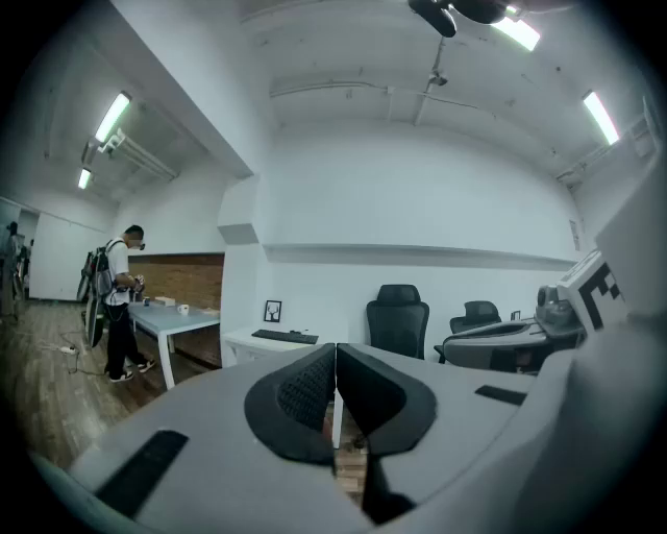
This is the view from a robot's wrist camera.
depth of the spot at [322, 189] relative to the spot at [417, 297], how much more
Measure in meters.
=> 0.19
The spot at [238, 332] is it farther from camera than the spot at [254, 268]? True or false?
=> False
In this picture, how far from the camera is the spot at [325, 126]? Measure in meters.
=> 1.52
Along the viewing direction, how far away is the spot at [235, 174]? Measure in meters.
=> 1.26
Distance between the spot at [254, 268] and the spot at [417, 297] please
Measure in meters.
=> 1.43
